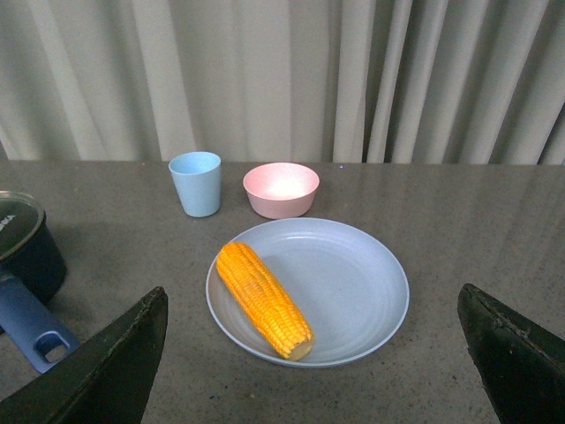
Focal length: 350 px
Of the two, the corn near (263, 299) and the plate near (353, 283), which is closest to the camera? the corn
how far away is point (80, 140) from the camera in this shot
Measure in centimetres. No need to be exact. 71 cm
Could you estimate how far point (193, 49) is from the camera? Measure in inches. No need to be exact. 24 in
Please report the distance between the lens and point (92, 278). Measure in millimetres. 440 mm
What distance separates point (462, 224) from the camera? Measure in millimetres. 536 mm
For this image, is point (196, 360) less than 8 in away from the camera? nope
